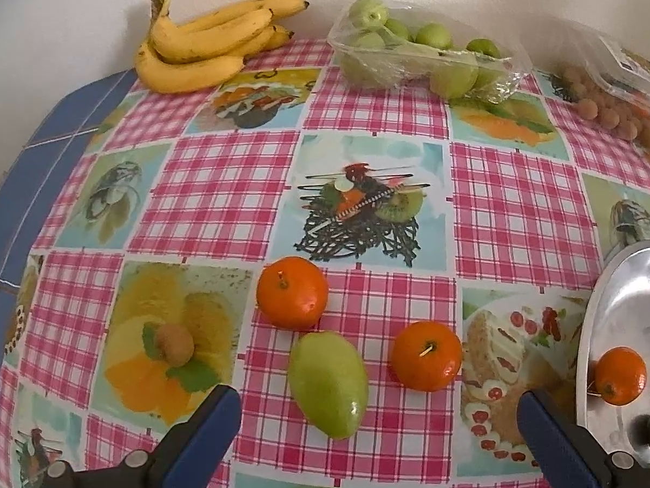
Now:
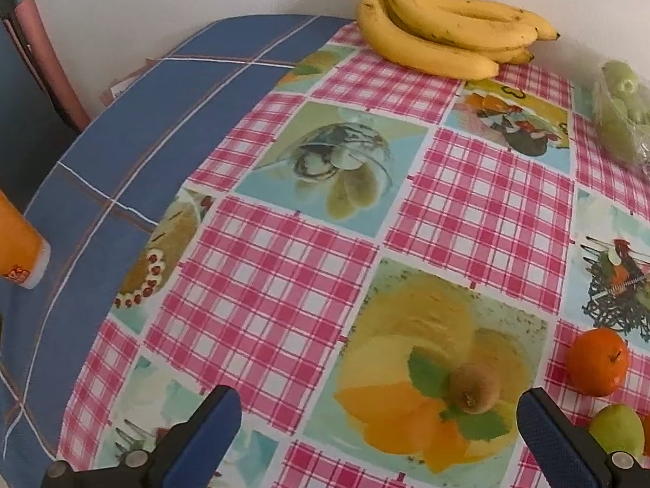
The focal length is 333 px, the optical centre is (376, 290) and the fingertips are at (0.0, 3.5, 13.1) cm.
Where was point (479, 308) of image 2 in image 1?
[188, 278]
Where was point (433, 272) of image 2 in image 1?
[156, 260]
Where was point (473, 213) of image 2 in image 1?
[193, 199]
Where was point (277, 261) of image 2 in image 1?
[73, 288]
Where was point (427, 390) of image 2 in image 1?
[154, 355]
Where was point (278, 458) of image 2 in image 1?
[83, 430]
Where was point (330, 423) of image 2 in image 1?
[104, 396]
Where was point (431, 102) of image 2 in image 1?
[181, 118]
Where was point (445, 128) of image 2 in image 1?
[185, 136]
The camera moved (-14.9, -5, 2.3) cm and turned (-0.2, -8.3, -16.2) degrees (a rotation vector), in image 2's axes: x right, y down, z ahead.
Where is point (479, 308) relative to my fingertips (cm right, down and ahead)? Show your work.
In image 1: (188, 278)
Lens distortion: too large to triangulate
Depth ≈ 18.9 cm
Right of the camera ≈ 6.1 cm
Down from the camera ≈ 1.1 cm
From the fingertips = (right, down, depth) - fingertips = (6.1, 1.1, 18.9) - (0.0, 3.5, 13.1) = (6.1, -2.4, 5.8) cm
Would the fingertips close on that exact spot? no
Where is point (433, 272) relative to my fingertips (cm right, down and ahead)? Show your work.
In image 1: (156, 260)
Lens distortion: too large to triangulate
Depth ≈ 19.7 cm
Right of the camera = (x - centre x) * depth / focal length = (433 - 376) * 19.7 / 333 = 3.4 cm
Down from the camera = (y - centre y) * depth / focal length = (272 - 290) * 19.7 / 333 = -1.1 cm
From the fingertips = (right, down, depth) - fingertips = (3.4, -1.1, 19.7) - (0.0, 3.5, 13.1) = (3.4, -4.6, 6.6) cm
Would the fingertips close on that exact spot? no
